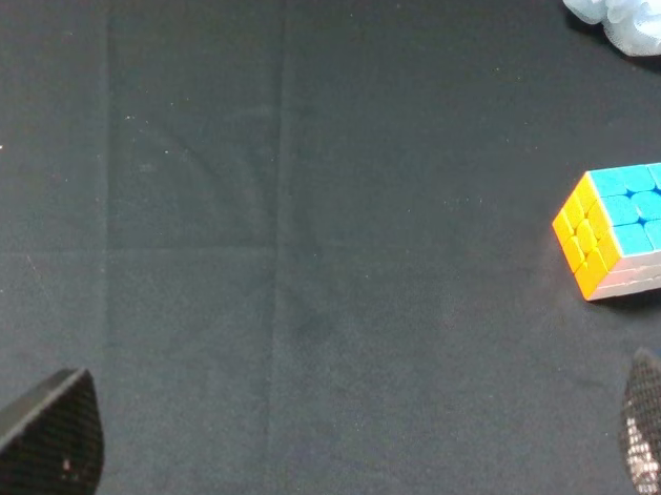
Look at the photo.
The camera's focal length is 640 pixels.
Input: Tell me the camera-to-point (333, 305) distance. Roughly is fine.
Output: 38 cm
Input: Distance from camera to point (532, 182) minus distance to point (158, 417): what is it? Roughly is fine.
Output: 9 cm
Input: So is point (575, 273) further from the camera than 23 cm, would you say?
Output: yep
